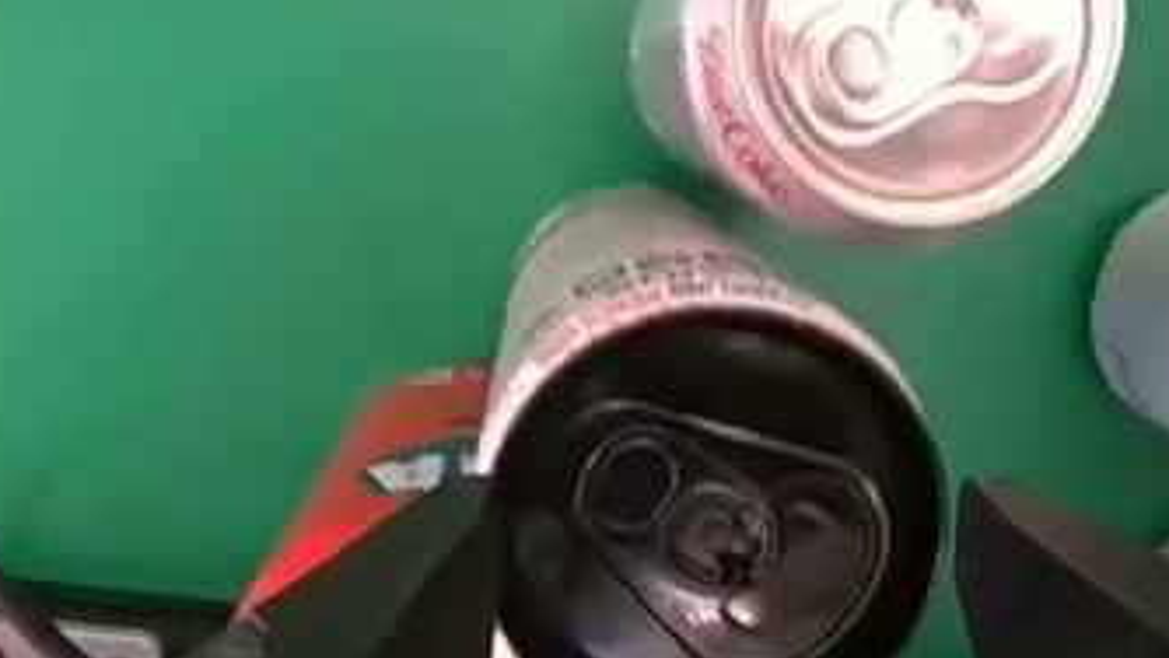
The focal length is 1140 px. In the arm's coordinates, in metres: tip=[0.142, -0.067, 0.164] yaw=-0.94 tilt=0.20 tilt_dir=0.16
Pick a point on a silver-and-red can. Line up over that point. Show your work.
Silver-and-red can: pixel (715, 491)
Spot straight below the gripper: (704, 467)
Error right in the image ≈ 0.001 m
Error up in the image ≈ -0.003 m
Image right, in the arm's axes = (cos(yaw), sin(yaw)) = (cos(-0.94), sin(-0.94)) = (0.590, -0.808)
Image up, in the arm's axes = (-sin(yaw), cos(yaw)) = (0.808, 0.590)
Move = error right × image right + error up × image up = 0.001 × (0.590, -0.808) + (-0.003) × (0.808, 0.590) = (-0.002, -0.003) m
Goal = tip + move = (0.142, -0.067) + (-0.002, -0.003) = (0.140, -0.070) m
Distance to move = √((-0.002)² + (-0.003)²) = 0.004 m
Lined up already (within 0.02 m)? 0.004 < 0.02, so yes
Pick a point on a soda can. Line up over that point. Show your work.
Soda can: pixel (880, 19)
Spot straight below the gripper: (704, 467)
Error right in the image ≈ 0.029 m
Error up in the image ≈ 0.052 m
Image right, in the arm's axes = (cos(yaw), sin(yaw)) = (cos(-0.94), sin(-0.94)) = (0.590, -0.808)
Image up, in the arm's axes = (-sin(yaw), cos(yaw)) = (0.808, 0.590)
Move = error right × image right + error up × image up = 0.029 × (0.590, -0.808) + 0.052 × (0.808, 0.590) = (0.059, 0.007) m
Goal = tip + move = (0.142, -0.067) + (0.059, 0.007) = (0.201, -0.060) m
Distance to move = √(0.059² + 0.007²) = 0.059 m
Lined up already (within 0.02 m)? 0.059 ≥ 0.02, so no
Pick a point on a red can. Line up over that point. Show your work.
Red can: pixel (404, 449)
Spot straight below the gripper: (704, 467)
Error right in the image ≈ -0.045 m
Error up in the image ≈ -0.026 m
Image right, in the arm's axes = (cos(yaw), sin(yaw)) = (cos(-0.94), sin(-0.94)) = (0.590, -0.808)
Image up, in the arm's axes = (-sin(yaw), cos(yaw)) = (0.808, 0.590)
Move = error right × image right + error up × image up = -0.045 × (0.590, -0.808) + (-0.026) × (0.808, 0.590) = (-0.048, 0.021) m
Goal = tip + move = (0.142, -0.067) + (-0.048, 0.021) = (0.094, -0.046) m
Distance to move = √((-0.048)² + 0.021²) = 0.052 m
Lined up already (within 0.02 m)? 0.052 ≥ 0.02, so no
